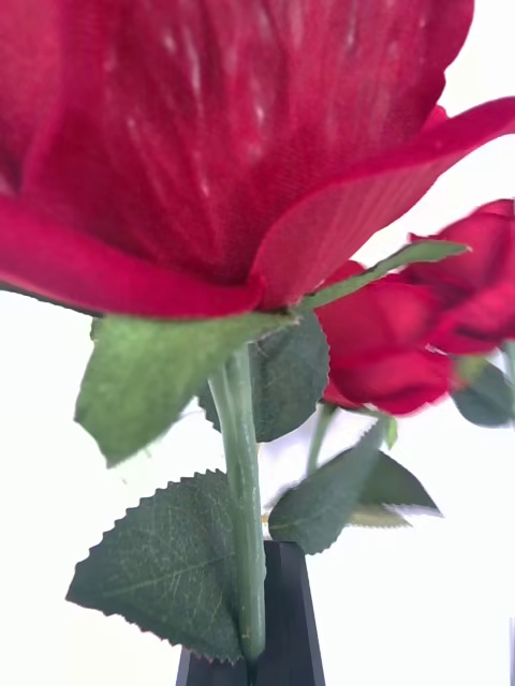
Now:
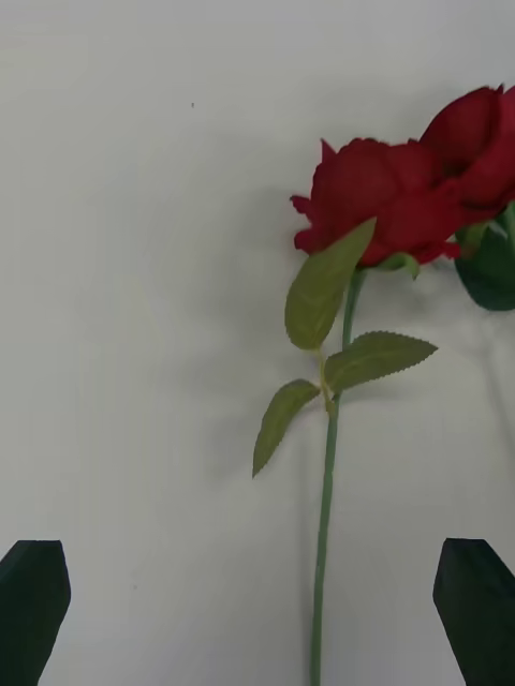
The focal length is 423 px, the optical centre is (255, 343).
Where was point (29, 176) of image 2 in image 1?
out of view
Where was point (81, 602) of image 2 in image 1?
out of view
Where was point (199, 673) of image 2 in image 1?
out of view
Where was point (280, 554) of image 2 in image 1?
out of view
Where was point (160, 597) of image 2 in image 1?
out of view
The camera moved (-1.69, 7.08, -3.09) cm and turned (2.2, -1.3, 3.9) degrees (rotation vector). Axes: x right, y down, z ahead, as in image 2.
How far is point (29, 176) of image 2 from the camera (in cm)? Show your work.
In image 1: out of view, so can't triangulate
Depth by eye ≈ 22.6 cm
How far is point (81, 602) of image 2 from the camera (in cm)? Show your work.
In image 1: out of view, so can't triangulate
Depth by eye ≈ 21.9 cm
